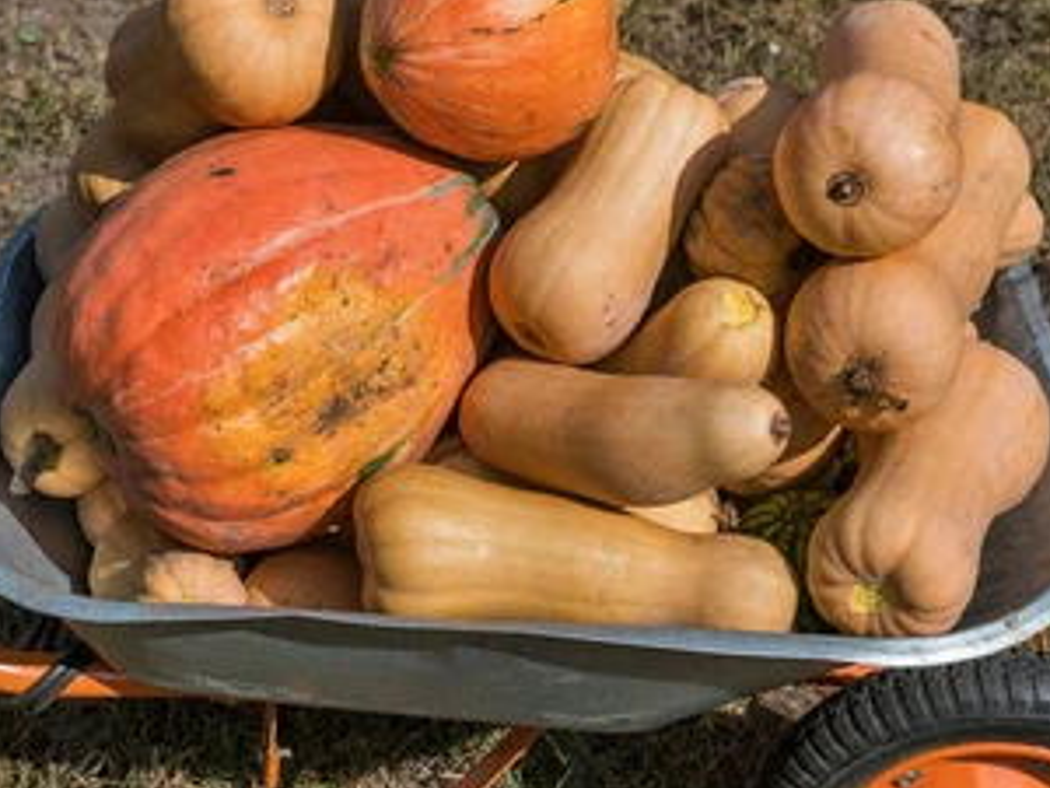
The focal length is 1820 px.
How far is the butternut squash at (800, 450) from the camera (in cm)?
246.9
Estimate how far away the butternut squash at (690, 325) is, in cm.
231.1
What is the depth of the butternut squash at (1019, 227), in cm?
267.8
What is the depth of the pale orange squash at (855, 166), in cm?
220.5
